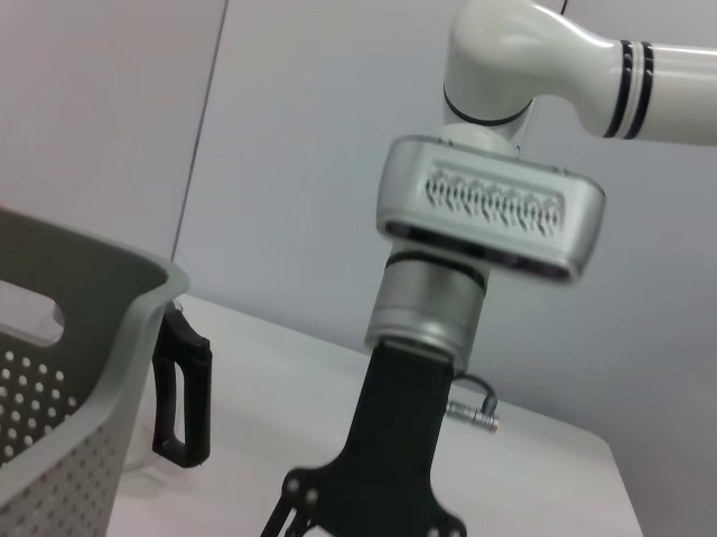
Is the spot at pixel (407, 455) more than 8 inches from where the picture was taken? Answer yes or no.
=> yes
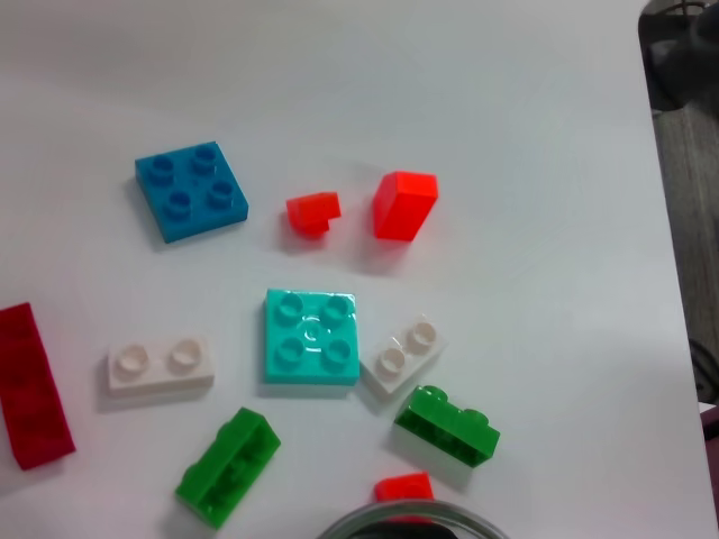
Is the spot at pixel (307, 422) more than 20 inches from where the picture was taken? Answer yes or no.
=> no
